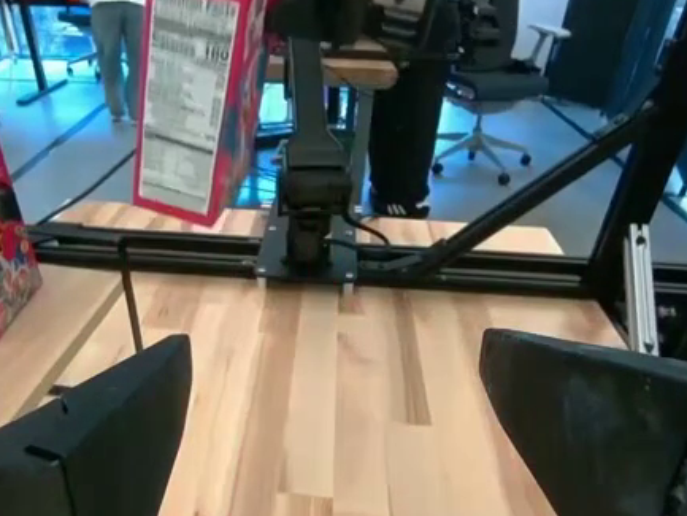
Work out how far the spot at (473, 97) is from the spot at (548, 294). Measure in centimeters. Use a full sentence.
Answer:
A straight line from the spot at (473, 97) to the spot at (548, 294) would be 310 centimeters long.
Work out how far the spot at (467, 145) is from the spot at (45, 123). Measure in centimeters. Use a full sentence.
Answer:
A straight line from the spot at (467, 145) to the spot at (45, 123) would be 289 centimeters long.
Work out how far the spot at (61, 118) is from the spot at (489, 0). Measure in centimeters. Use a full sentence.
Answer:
A straight line from the spot at (61, 118) to the spot at (489, 0) would be 295 centimeters long.
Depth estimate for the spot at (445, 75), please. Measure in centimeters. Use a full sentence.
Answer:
The spot at (445, 75) sits 233 centimeters from the camera.
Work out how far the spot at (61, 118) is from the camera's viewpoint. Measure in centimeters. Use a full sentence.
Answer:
The spot at (61, 118) has a depth from the camera of 350 centimeters.
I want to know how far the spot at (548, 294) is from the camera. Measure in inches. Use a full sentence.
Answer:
The spot at (548, 294) appears at a camera distance of 27 inches.
